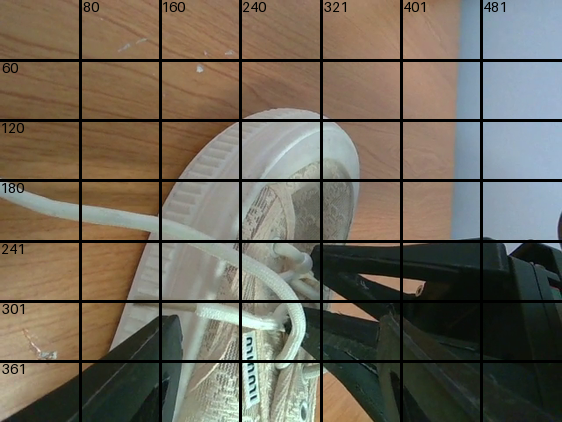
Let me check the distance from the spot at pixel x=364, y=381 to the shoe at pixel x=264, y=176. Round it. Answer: Approx. 9 cm
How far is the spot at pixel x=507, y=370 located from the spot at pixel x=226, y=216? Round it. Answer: Approx. 11 cm
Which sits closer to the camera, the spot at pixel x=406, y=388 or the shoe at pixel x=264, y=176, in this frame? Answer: The spot at pixel x=406, y=388
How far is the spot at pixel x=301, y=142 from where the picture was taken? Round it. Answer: Approx. 16 cm
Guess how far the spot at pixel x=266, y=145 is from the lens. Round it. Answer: Approx. 15 cm
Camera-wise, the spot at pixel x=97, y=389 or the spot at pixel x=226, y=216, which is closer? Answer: The spot at pixel x=97, y=389
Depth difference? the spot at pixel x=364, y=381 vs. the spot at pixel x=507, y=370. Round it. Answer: Approx. 3 cm
